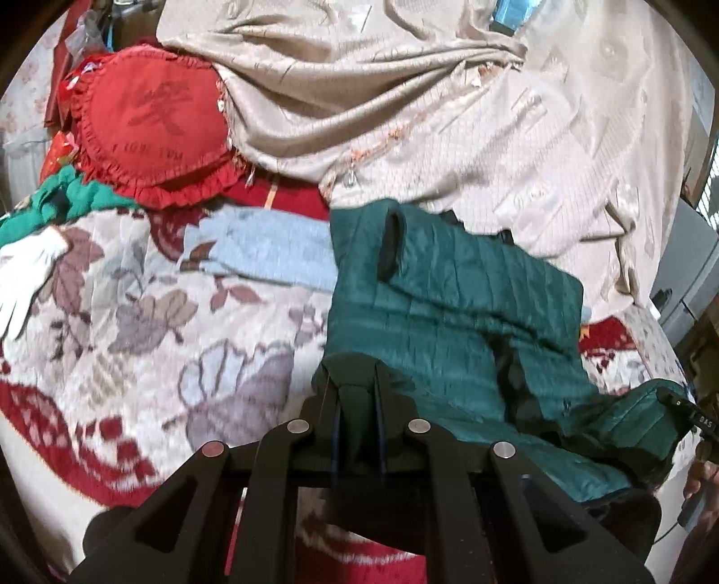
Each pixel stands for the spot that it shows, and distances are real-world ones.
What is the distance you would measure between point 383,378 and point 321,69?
1.517 feet

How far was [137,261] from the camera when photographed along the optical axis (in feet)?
0.986

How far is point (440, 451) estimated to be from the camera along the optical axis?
0.065m

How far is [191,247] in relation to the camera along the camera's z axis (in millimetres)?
364

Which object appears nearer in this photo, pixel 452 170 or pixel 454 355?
pixel 454 355

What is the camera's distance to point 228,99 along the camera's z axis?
352 mm

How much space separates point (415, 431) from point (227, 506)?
0.059m

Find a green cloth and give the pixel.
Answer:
(81,193)

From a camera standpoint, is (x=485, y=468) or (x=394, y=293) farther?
(x=394, y=293)

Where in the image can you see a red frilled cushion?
[153, 121]

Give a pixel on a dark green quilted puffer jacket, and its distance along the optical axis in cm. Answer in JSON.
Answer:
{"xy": [454, 310], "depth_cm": 34.1}

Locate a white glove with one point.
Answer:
(27, 279)

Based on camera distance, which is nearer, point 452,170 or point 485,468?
point 485,468

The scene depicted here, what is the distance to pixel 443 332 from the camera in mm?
326

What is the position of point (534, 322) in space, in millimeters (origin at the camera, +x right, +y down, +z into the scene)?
(253, 31, 342)

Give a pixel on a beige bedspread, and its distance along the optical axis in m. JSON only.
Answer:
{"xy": [405, 90], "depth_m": 0.384}

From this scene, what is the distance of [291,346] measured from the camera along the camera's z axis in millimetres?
281

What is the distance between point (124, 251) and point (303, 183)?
326 mm

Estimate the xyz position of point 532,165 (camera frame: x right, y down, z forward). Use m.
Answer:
(0.369, -0.291, 0.456)

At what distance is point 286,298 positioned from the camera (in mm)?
332

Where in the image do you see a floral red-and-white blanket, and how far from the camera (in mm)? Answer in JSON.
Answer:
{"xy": [135, 333], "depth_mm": 242}

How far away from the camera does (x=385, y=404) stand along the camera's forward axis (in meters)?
0.089

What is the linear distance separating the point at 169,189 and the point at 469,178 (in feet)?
1.755
